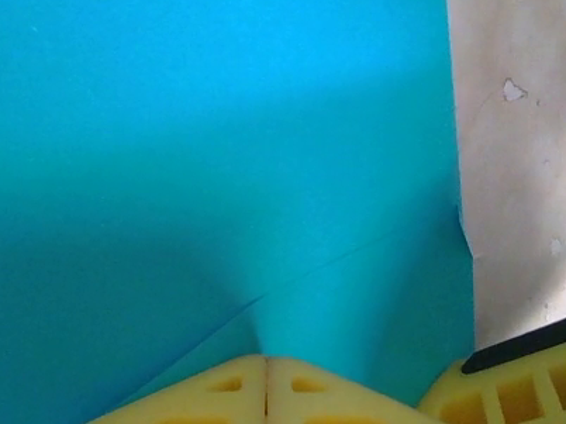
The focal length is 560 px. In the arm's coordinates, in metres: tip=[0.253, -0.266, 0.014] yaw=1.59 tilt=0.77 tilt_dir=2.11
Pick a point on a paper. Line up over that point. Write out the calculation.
Paper: at (173, 95)
Spot straight below the gripper: (257, 381)
Gap right in the picture: about -0.016 m
Gap up in the picture: about 0.048 m
Picture right, in the arm's axes = (cos(yaw), sin(yaw)) = (cos(1.59), sin(1.59)) = (-0.019, 1.000)
Picture up, in the arm's axes = (-sin(yaw), cos(yaw)) = (-1.000, -0.019)
Move = gap right * picture right + gap up * picture up = -0.016 * (-0.019, 1.000) + 0.048 * (-1.000, -0.019) = (-0.048, -0.017) m
Goal = tip + move = (0.253, -0.266) + (-0.048, -0.017) = (0.205, -0.283) m
Length of the move = sqrt((-0.048)^2 + (-0.017)^2) = 0.051 m
Lined up to begin with (within 0.02 m)? 0.051 >= 0.02, so no
